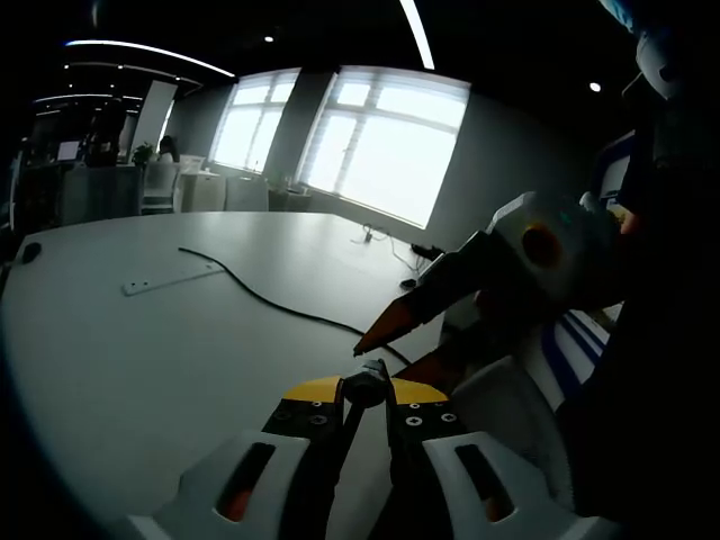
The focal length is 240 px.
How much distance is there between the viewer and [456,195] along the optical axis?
2112 mm

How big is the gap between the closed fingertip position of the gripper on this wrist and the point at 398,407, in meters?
0.037

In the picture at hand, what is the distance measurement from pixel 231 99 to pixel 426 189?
442.2 cm

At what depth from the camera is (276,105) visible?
2.944 m

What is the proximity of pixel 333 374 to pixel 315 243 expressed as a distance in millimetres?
804

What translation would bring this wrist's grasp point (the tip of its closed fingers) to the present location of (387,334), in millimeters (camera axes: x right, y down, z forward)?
(12, -16, 44)

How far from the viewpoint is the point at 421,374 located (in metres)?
0.145

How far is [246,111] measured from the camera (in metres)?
3.216

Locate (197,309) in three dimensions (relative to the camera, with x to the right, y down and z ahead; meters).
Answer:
(-0.334, 0.075, 0.387)

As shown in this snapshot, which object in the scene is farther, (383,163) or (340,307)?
(383,163)

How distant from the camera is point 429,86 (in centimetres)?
203.5

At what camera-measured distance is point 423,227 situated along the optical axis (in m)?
2.315

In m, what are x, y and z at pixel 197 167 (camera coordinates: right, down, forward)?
(-2.488, -1.569, 2.645)

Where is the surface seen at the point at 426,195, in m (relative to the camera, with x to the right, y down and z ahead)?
(0.636, -0.794, 2.302)

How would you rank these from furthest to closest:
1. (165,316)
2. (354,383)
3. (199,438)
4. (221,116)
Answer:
(221,116) → (165,316) → (199,438) → (354,383)

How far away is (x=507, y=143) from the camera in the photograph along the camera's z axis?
1783 mm

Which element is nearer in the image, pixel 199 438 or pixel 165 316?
pixel 199 438

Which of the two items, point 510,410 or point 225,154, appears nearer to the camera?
point 510,410

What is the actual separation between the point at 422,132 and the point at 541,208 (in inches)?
102.31

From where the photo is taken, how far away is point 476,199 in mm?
2034

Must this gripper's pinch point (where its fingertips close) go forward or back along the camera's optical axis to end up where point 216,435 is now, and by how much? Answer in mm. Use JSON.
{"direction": "forward", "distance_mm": 79}

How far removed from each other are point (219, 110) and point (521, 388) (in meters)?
5.695

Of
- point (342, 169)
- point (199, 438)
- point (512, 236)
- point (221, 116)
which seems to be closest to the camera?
point (512, 236)

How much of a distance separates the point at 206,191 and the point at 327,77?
2.433 meters

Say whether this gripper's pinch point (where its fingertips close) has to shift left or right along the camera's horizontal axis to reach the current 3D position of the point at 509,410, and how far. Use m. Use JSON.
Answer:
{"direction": "right", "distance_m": 0.196}

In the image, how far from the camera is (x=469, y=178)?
2.025 meters

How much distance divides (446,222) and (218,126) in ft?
15.237
